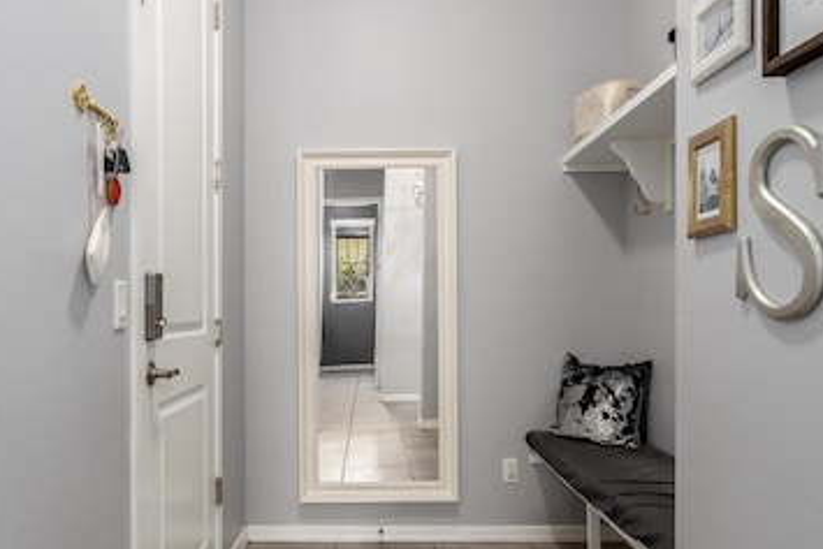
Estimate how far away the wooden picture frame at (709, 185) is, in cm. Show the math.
Edge pixels: (712, 125), (711, 236)
Actual size ~ 21.2 cm
Apparent size = sqrt((712 - 711)**2 + (236 - 125)**2) = 111 px
Focal length ~ 680 px
Depth = focal length * actual size / apparent size = 680 * 21.2 / 111 = 129.9 cm
